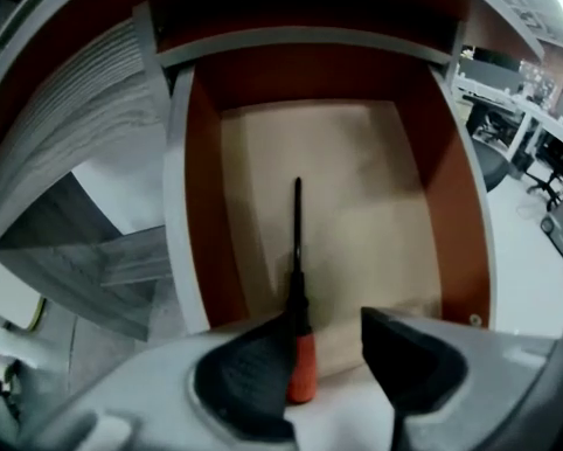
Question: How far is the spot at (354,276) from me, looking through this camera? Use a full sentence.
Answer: The spot at (354,276) sits 12.7 centimetres from the camera.

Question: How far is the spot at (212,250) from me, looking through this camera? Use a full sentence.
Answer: The spot at (212,250) sits 10.0 centimetres from the camera.

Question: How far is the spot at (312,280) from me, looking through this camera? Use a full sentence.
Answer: The spot at (312,280) sits 12.8 centimetres from the camera.

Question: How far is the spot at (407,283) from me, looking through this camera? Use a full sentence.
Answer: The spot at (407,283) sits 12.4 centimetres from the camera.

